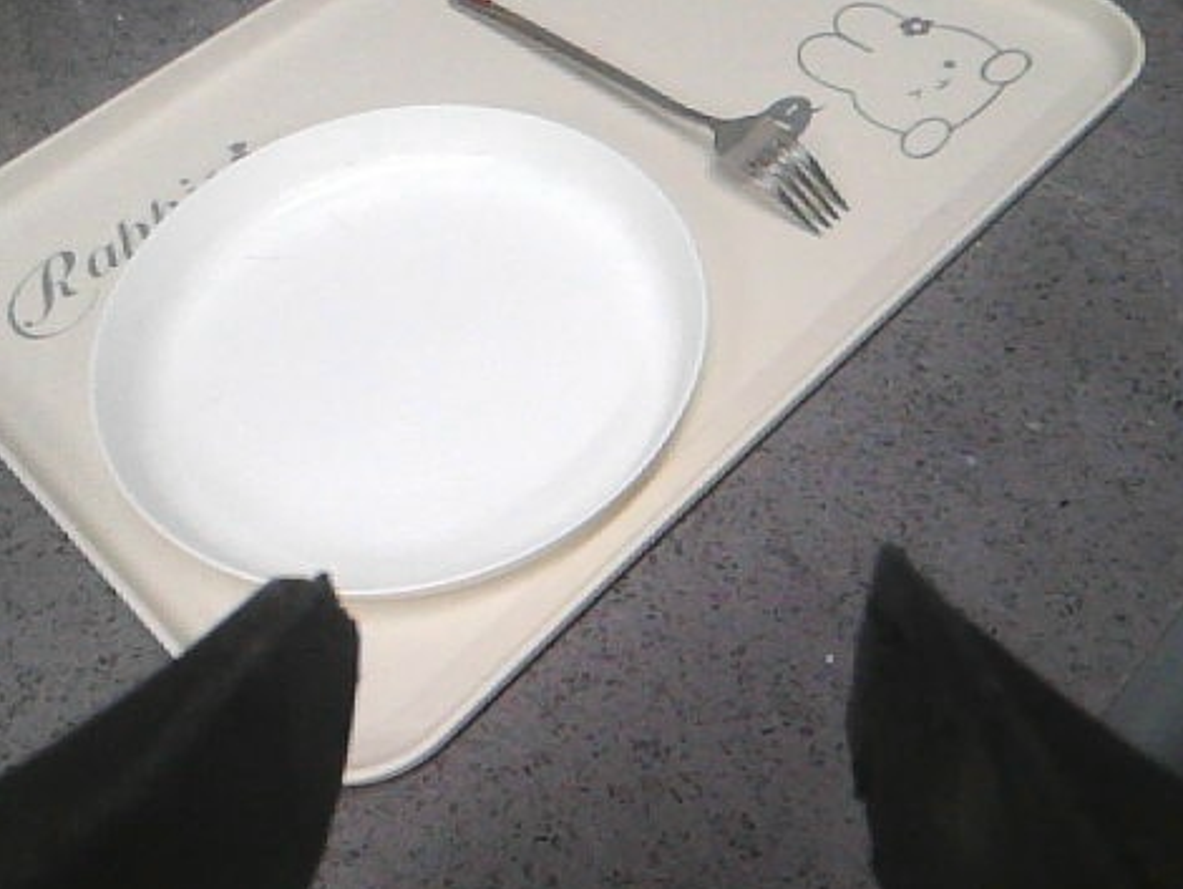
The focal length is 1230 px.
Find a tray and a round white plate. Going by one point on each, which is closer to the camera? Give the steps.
Tray: at (957, 64), depth ≈ 44.5 cm
Round white plate: at (409, 341), depth ≈ 38.5 cm
Comparison: 38.5 < 44.5
Closer to the camera: round white plate
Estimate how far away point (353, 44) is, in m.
0.476
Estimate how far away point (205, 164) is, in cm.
44.2
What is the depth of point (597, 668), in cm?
32.4
